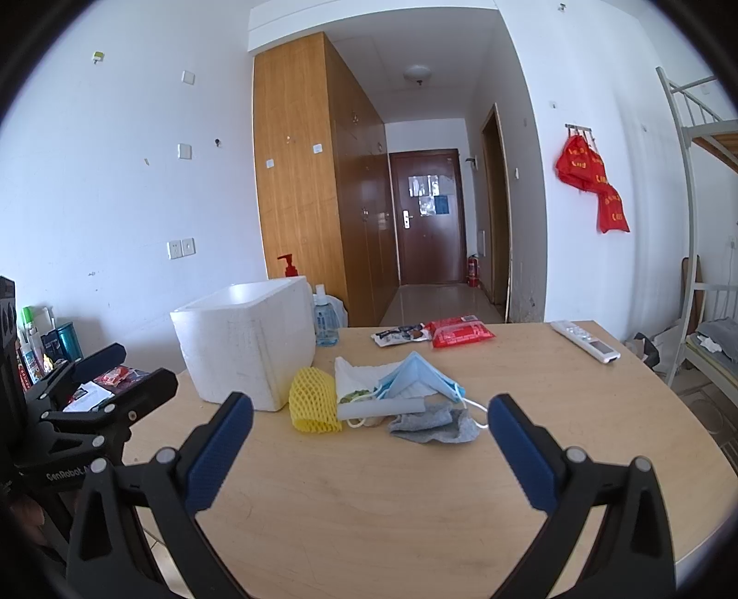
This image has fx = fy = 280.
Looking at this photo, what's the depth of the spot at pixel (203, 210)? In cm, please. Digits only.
127.3
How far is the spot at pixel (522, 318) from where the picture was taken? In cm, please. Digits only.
194.8
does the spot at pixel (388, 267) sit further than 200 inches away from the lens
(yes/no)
No.
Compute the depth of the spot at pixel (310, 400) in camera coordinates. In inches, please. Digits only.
13.4
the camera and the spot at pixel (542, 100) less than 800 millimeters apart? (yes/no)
No.
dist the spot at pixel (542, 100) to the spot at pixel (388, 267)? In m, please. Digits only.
2.542
